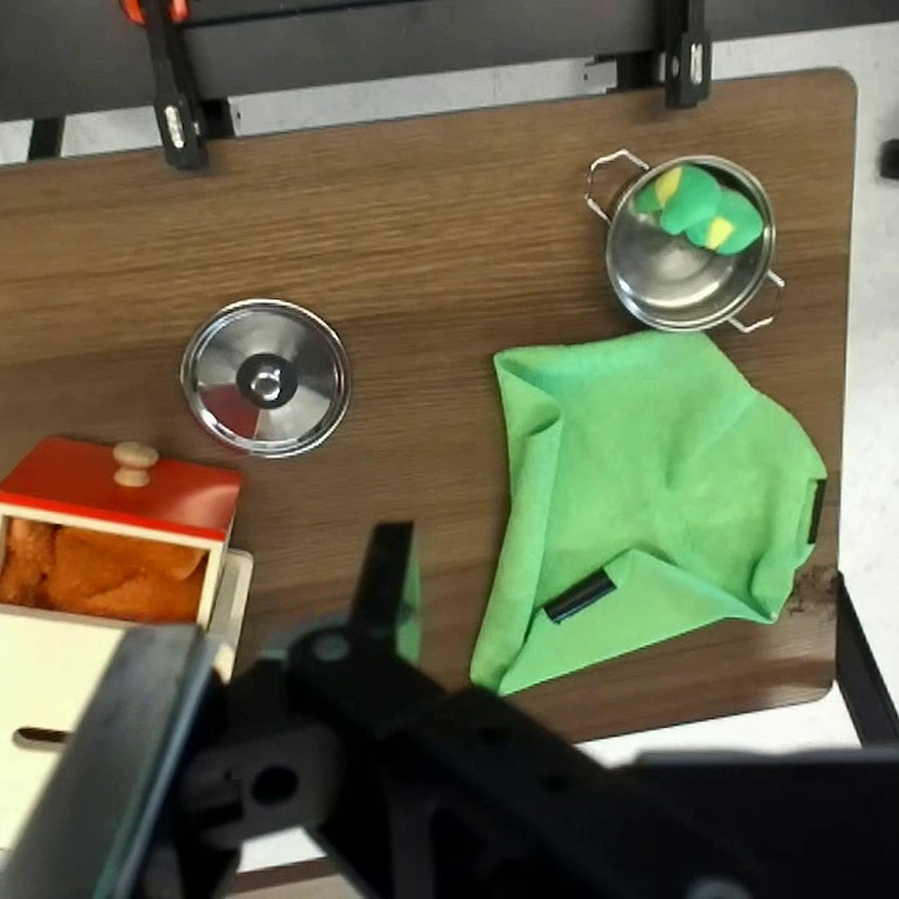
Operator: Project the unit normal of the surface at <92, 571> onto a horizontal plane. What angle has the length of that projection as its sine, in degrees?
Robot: 40°
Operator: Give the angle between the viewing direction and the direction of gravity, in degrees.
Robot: 23°
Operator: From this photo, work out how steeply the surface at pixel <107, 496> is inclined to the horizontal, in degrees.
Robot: 87°
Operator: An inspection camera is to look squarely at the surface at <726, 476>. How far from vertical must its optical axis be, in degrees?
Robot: 9°
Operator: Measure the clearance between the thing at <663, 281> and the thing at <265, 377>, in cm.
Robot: 15.4 centimetres
